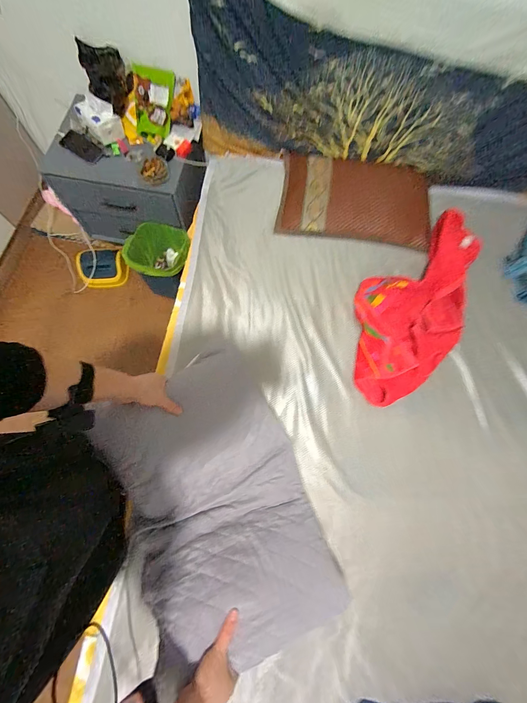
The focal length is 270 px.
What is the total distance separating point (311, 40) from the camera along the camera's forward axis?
84.0cm

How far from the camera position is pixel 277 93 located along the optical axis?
0.926 metres

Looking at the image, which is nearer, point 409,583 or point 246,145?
point 409,583

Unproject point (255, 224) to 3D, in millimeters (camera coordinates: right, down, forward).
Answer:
(-30, -479, 1036)

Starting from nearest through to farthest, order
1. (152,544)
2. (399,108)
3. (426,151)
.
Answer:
(152,544) → (399,108) → (426,151)

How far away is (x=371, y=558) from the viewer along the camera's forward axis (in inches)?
28.91

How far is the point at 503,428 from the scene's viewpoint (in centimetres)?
85.0

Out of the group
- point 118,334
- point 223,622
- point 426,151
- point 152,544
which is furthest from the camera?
point 118,334

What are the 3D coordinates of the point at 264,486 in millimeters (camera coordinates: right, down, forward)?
(2, 325, 660)

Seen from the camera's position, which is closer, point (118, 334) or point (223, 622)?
point (223, 622)

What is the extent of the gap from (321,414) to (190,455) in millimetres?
390

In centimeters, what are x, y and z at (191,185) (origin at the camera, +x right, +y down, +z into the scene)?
(-26.9, -61.6, 101.8)

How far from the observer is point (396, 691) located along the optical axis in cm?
63.5

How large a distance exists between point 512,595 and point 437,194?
4.306ft

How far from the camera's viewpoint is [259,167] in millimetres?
1095

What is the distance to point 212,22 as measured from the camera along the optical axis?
81.2 centimetres

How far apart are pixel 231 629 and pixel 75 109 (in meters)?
1.582

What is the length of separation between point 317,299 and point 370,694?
1020 mm

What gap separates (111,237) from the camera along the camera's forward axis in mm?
1308

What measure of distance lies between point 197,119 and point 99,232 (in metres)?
0.650

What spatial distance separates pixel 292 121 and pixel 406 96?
38.4 cm

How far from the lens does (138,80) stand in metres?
1.011
